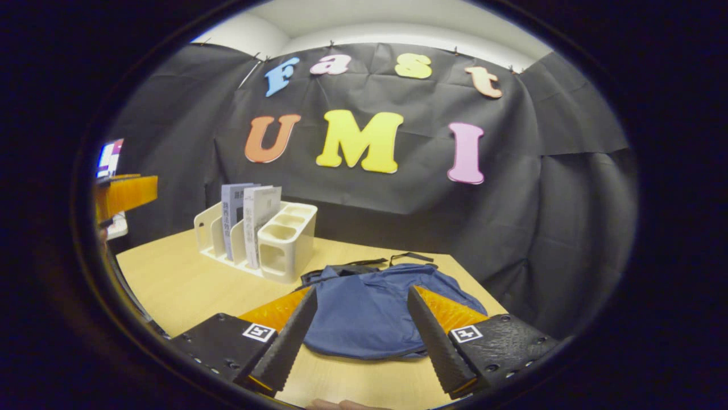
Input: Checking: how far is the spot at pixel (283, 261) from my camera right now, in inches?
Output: 16.3 inches
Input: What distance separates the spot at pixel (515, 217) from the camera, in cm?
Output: 60.1 centimetres
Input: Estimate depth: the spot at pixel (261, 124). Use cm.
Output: 82.1 centimetres
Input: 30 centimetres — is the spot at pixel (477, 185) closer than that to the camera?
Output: nope
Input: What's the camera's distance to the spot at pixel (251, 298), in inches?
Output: 13.0 inches
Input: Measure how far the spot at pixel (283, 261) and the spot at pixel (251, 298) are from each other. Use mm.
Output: 132 millimetres
